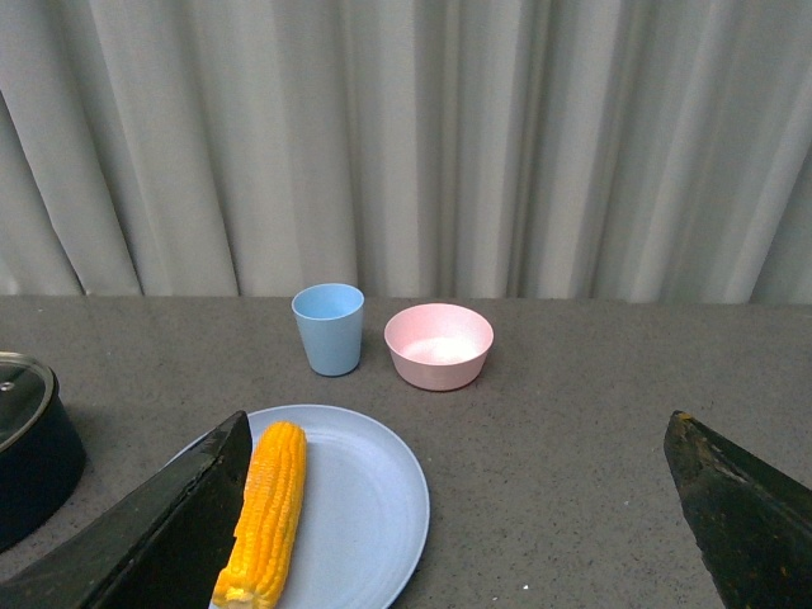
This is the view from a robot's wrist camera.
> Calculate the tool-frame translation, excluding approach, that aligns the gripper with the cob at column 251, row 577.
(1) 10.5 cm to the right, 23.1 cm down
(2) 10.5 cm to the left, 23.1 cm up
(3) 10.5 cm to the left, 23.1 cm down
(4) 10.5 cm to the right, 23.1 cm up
(3)
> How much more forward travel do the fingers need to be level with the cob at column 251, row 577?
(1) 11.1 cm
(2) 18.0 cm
(1)
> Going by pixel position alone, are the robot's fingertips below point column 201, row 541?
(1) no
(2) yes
(1)
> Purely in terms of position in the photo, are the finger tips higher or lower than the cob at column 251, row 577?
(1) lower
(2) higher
(2)
